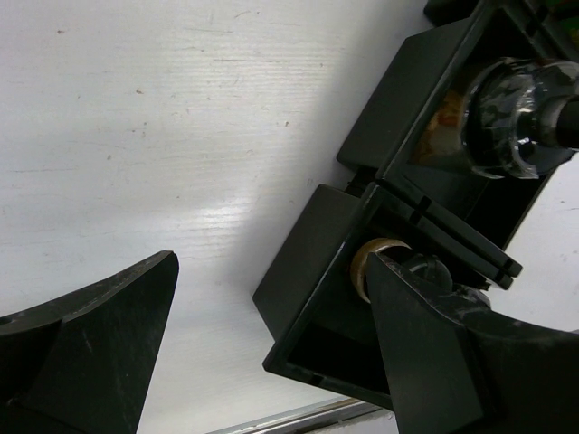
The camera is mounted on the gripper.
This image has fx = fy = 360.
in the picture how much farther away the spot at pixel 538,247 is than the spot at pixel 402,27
Approx. 4.4 inches.
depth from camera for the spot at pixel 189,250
Approx. 9.6 inches.
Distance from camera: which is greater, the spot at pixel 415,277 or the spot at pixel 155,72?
The spot at pixel 155,72.
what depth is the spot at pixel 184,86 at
Approx. 8.5 inches.
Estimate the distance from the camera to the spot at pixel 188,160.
Approx. 8.9 inches.
